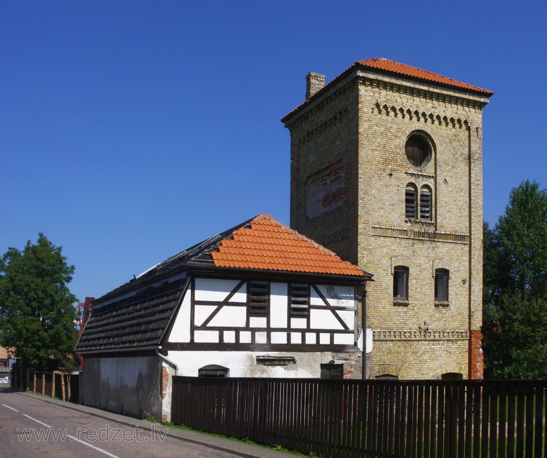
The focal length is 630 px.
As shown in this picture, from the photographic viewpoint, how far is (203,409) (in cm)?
1639

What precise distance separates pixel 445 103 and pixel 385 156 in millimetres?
3689

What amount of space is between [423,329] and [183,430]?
10.7m

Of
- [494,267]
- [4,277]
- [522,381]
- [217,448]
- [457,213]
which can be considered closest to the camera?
[522,381]

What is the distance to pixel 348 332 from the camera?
21562 mm

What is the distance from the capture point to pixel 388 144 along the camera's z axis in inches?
950

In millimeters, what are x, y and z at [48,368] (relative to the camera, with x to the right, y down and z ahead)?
(-15867, 9856, 44562)

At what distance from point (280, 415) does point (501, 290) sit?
2379 centimetres

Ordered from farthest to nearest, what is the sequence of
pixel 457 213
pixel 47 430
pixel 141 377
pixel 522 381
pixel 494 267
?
pixel 494 267, pixel 457 213, pixel 141 377, pixel 47 430, pixel 522 381

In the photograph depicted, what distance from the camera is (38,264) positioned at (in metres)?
44.7

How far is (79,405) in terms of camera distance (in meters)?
27.4

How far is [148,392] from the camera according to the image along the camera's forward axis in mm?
19359

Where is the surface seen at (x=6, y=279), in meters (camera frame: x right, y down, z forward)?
(-18.66, 3.51, 44.03)

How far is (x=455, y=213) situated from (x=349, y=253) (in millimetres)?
4864

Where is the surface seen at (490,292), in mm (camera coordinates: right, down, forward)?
(11453, 3342, 33219)

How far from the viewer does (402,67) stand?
25.8m

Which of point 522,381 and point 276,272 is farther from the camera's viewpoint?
point 276,272

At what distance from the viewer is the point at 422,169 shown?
81.1ft

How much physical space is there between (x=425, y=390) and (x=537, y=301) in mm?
22637

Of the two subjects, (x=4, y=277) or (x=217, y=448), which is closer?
(x=217, y=448)

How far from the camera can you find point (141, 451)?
12.5 metres

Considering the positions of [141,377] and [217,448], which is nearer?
[217,448]

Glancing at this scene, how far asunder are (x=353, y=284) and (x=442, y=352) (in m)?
4.92
